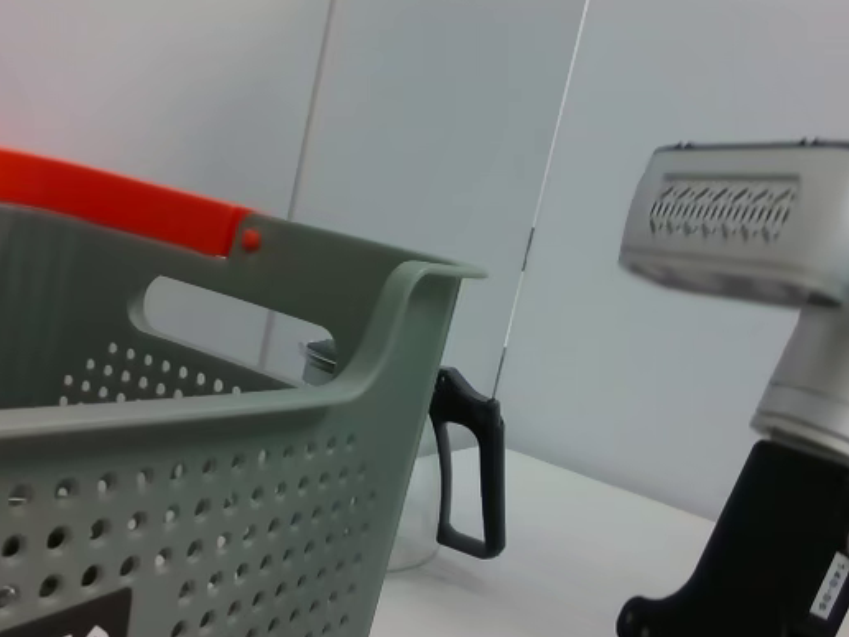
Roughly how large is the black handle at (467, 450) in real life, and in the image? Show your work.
Physical size ≈ 10.0 cm
Endpoints: (467, 382), (467, 553)
Size in the image = 553 - 382 = 171 px
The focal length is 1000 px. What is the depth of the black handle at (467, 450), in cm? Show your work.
Depth = focal length × physical size / size in the image = 1000 × 10.0 / 171 = 58.5 cm
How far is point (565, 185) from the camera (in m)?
0.938
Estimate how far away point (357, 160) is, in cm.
67.4
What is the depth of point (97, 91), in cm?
49.0
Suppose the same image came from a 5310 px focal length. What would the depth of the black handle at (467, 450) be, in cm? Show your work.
Depth = focal length × physical size / size in the image = 5310 × 10.0 / 171 = 310.5 cm
